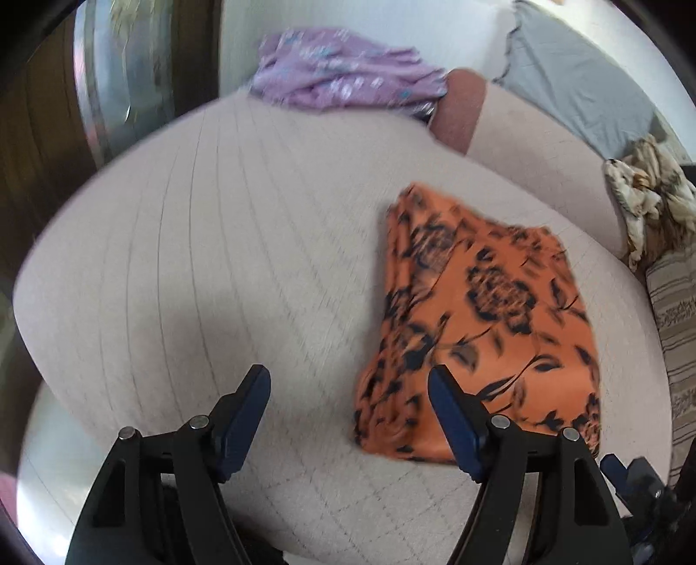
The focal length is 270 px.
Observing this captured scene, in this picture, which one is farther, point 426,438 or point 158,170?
point 158,170

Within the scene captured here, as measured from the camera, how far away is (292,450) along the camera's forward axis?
17.4cm

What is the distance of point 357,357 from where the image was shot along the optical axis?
223mm

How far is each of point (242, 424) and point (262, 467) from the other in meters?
0.123

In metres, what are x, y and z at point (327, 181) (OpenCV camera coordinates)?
(-0.029, -0.163, 0.340)

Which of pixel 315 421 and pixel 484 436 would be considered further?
pixel 315 421

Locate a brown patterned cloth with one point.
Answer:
(653, 200)

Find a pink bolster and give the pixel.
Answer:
[461,109]

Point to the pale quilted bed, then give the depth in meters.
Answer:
(218, 270), 0.242 meters

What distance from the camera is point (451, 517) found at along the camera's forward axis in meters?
0.166

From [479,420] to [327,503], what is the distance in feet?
0.495

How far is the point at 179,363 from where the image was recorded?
0.626 feet

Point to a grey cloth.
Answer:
[574,74]

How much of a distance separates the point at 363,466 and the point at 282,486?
0.064 meters

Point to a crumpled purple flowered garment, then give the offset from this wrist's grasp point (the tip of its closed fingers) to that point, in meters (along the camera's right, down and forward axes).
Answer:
(344, 74), offset (-0.010, -0.520, 0.293)

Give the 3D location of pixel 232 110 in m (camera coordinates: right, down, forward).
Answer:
(-0.250, -0.408, 0.428)

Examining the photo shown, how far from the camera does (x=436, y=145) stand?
0.496 m

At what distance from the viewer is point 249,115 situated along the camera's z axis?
0.420 m

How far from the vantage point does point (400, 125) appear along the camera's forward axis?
0.496m

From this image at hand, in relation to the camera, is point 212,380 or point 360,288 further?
point 360,288

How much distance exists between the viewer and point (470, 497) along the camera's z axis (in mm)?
177

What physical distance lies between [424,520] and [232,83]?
1317 millimetres
